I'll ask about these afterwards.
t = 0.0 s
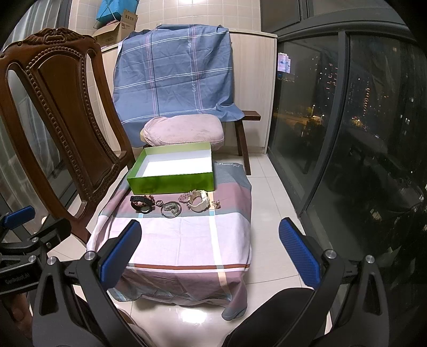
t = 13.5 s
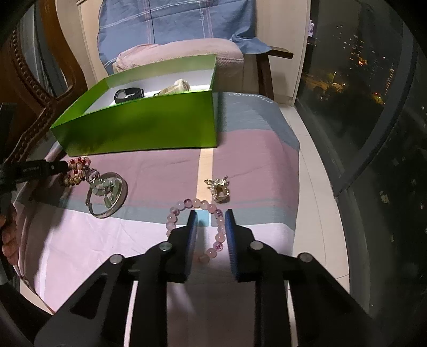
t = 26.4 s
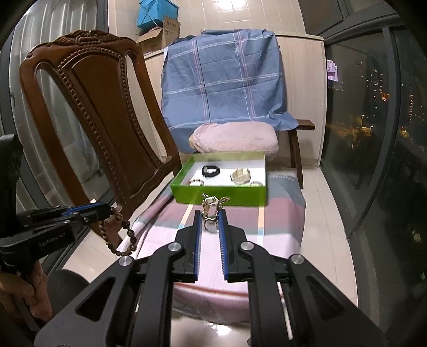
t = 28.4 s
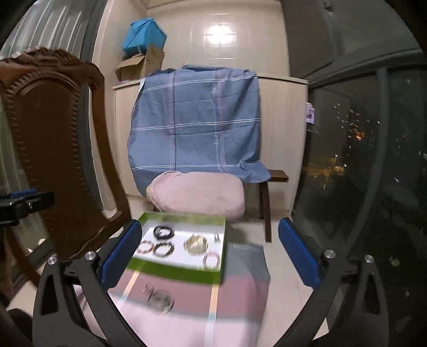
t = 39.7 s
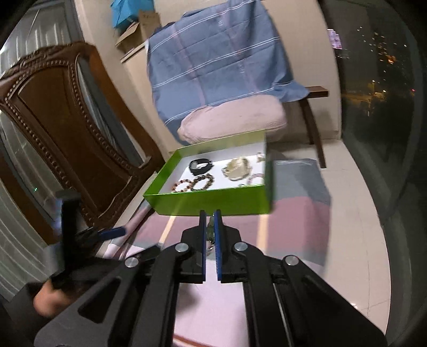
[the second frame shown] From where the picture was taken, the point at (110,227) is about 0.140 m away.
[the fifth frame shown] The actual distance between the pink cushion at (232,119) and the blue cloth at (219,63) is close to 0.640 m.
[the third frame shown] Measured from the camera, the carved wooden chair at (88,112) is 0.290 m away.
